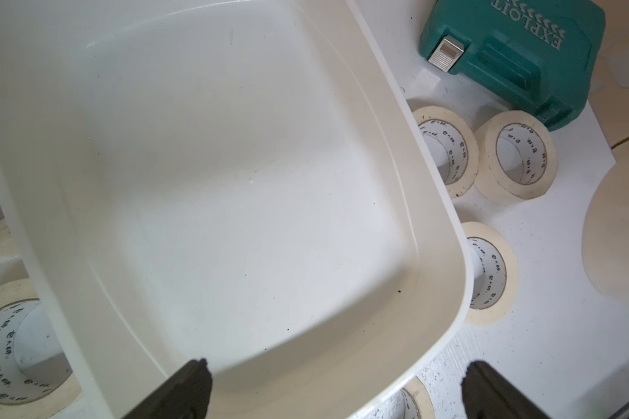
| required lateral move for the roll at pixel (517, 146) | right |
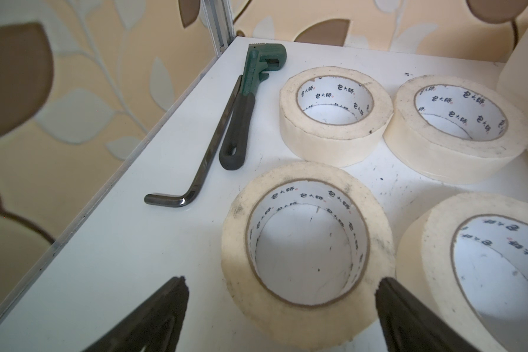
| required lateral move for the roll at pixel (345, 101) | right |
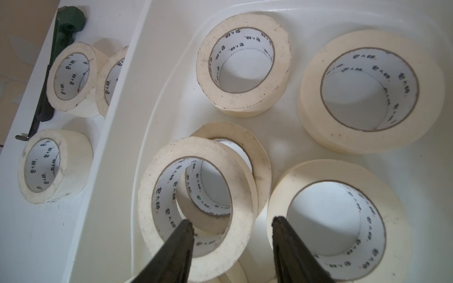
| required lateral move for the cream art tape roll at pixel (246, 31) | right |
